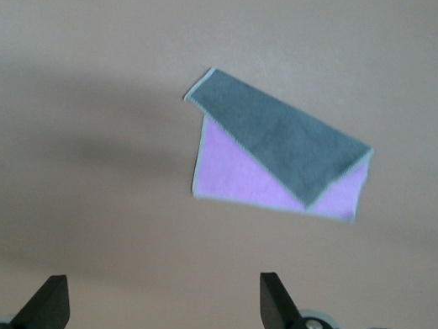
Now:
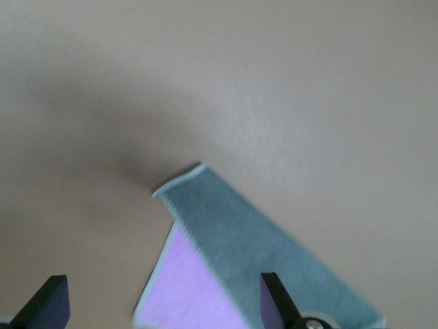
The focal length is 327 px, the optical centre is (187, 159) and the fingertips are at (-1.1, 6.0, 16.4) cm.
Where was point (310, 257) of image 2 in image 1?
[307, 116]
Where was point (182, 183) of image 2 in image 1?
[202, 85]
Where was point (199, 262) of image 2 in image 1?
[228, 139]
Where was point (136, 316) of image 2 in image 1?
[194, 190]
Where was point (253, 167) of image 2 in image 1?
[249, 60]
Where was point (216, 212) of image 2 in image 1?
[231, 99]
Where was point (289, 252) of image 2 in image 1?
[291, 115]
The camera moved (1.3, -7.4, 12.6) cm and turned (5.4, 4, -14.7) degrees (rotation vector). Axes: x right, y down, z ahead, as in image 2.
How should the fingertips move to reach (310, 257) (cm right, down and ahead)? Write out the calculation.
Same point in image 1: (307, 116)
Lens distortion: small
Corrected for the turn = (307, 116) rotated by (-5.4, -4, 14.7) degrees = (284, 175)
Parallax in y = 175 − 257 = -82 px
Pixels from centre = 175 − 159 = 16 px
Depth = (focal length × move down − pixels from centre × move ahead) ÷ parallax = (327 × (-7.4) − 16 × 12.6) ÷ (-82) = (-2419.8 − 201.6) ÷ (-82) = -2621.4 ÷ (-82) = 32.0 cm
Right of the camera ≈ 12.2 cm
Down from the camera ≈ 9.7 cm
From the fingertips = (right, down, depth) − fingertips = (12.2, 9.7, 32.0) − (-1.1, 6.0, 16.4) = (13.3, 3.7, 15.6) cm
Between the fingers? no
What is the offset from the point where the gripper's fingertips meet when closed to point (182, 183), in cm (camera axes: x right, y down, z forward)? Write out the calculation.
Same point in image 1: (202, 85)
Lens distortion: small
Corrected for the turn = (202, 85) rotated by (-5.4, -4, 14.7) degrees = (193, 120)
Parallax in y = 120 − 183 = -63 px
Pixels from centre = 120 − 159 = -39 px
Depth = (focal length × move down − pixels from centre × move ahead) ÷ parallax = (327 × (-7.4) − (-39) × 12.6) ÷ (-63) = (-2419.8 − (-491.4)) ÷ (-63) = -1928.4 ÷ (-63) = 30.6 cm
Right of the camera = (x − centre x) × depth ÷ focal length = (182 − 187) × 30.6 ÷ 327 = -0.5 cm
Down from the camera = (y − centre y) × depth ÷ focal length = (183 − 159) × 30.6 ÷ 327 = 2.2 cm
From the fingertips = (right, down, depth) − fingertips = (-0.5, 2.2, 30.6) − (-1.1, 6.0, 16.4) = (0.6, -3.8, 14.2) cm
Between the fingers? no
